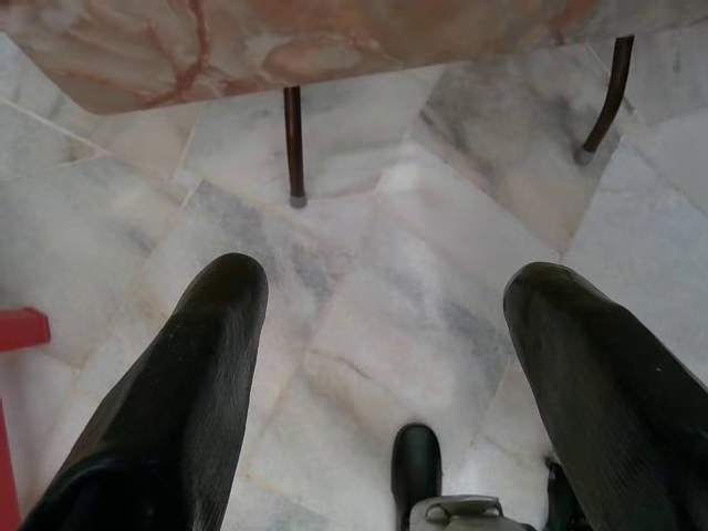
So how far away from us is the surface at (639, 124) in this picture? 29.4 in
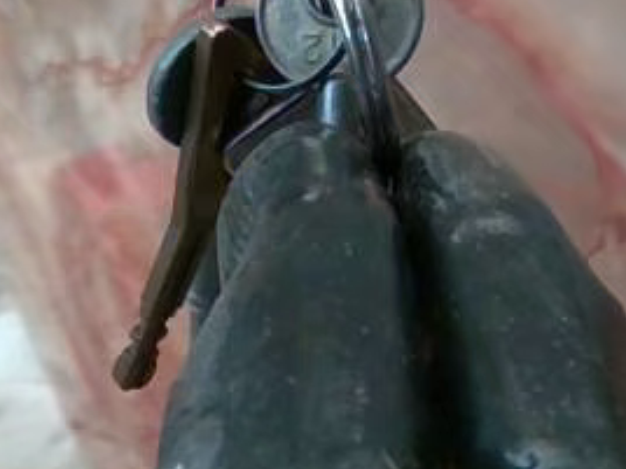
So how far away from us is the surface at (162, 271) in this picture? 5.2 in
